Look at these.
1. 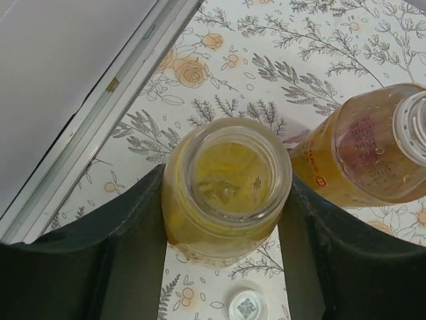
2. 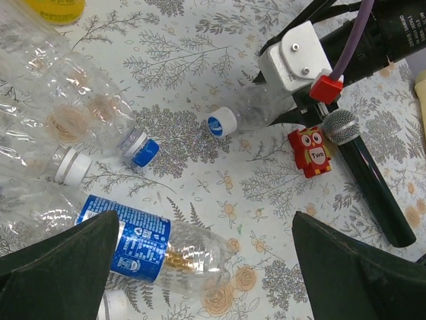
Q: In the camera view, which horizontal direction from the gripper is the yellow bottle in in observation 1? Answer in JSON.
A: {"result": "right"}
